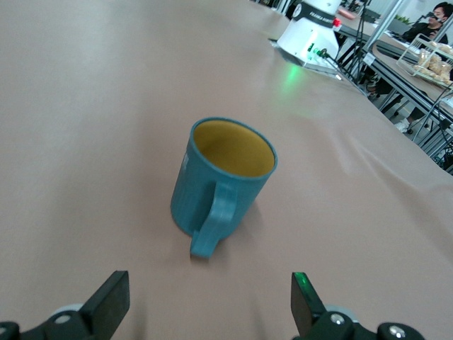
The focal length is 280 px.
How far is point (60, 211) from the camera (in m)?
0.241
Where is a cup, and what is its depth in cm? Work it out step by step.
Position in the image: (230, 159)
Edge pixels: (180, 228), (247, 126)
Span in pixels = sqrt((247 - 180)^2 + (228 - 126)^2) = 122 px
Actual span ≈ 11.9 cm
Distance from the camera = focal length * actual span / span in pixels = 280 * 11.9 / 122 = 27.3 cm
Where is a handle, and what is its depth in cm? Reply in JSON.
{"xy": [205, 240], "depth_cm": 22.7}
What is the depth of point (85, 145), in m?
0.306
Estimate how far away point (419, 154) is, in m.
0.652
